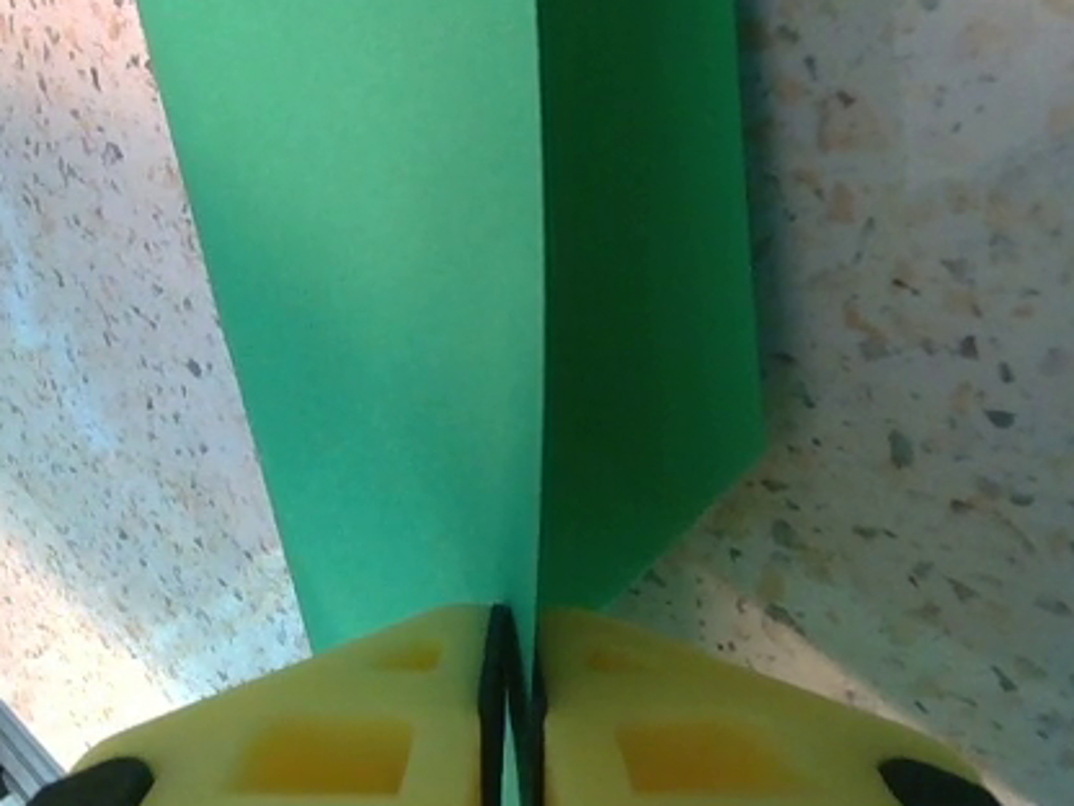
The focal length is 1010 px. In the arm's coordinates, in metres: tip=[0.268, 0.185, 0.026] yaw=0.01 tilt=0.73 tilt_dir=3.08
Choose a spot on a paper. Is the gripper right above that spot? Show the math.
Paper: at (365, 112)
Spot straight below the gripper: (640, 543)
Gap right in the picture ≈ -0.028 m
Gap up in the picture ≈ 0.043 m
Picture right, in the arm's axes = (cos(yaw), sin(yaw)) = (cos(0.01), sin(0.01)) = (1.000, 0.010)
Picture up, in the arm's axes = (-sin(yaw), cos(yaw)) = (-0.010, 1.000)
Move = gap right × picture right + gap up × picture up = -0.028 × (1.000, 0.010) + 0.043 × (-0.010, 1.000) = (-0.028, 0.043) m
Target = tip + move = (0.268, 0.185) + (-0.028, 0.043) = (0.240, 0.228) m
Distance to move = √((-0.028)² + 0.043²) = 0.051 m
Lined up (within 0.02 m)? 0.051 ≥ 0.02, so no
